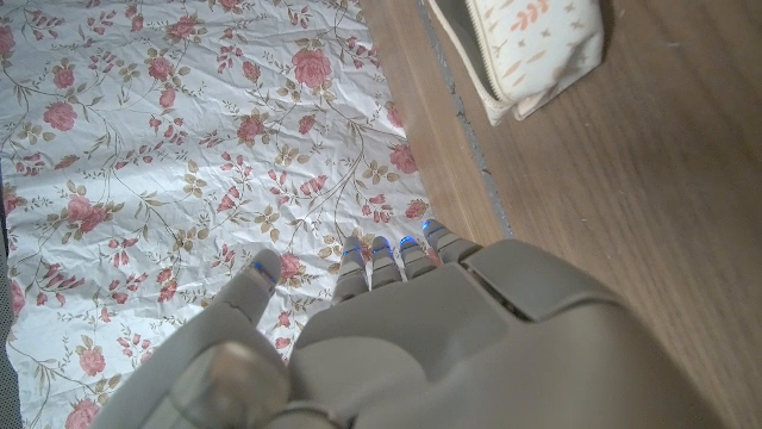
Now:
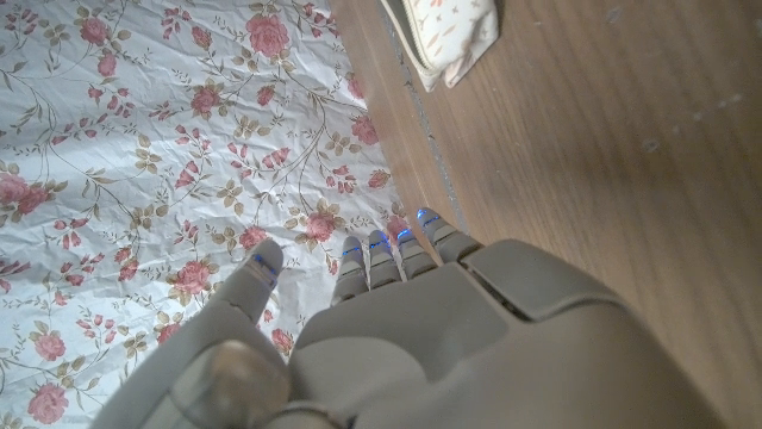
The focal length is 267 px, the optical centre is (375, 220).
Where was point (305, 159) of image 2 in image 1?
[342, 187]
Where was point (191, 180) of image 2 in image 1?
[231, 205]
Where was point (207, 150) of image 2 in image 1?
[249, 176]
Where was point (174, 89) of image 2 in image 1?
[223, 119]
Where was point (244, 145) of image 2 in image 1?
[284, 173]
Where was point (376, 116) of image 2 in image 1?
[416, 144]
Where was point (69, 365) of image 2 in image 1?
[106, 382]
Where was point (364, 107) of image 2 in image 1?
[404, 136]
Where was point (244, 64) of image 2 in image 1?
[288, 95]
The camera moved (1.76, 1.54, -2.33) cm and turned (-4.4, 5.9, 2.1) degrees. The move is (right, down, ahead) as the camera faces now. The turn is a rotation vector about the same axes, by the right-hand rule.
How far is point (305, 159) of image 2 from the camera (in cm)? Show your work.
Match in image 1: (342, 187)
Lens distortion: small
Corrected for the turn = (342, 187) rotated by (4.4, -5.9, -2.1) degrees = (311, 167)
Disparity in y = 167 - 159 = 8 px, too small to triangulate
Estimated depth ≈ 52.0 cm
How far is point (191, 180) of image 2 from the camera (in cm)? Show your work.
Match in image 1: (231, 205)
Lens distortion: small
Corrected for the turn = (231, 205) rotated by (4.4, -5.9, -2.1) degrees = (191, 189)
Disparity in y = 189 - 180 = 9 px, too small to triangulate
Estimated depth ≈ 50.9 cm
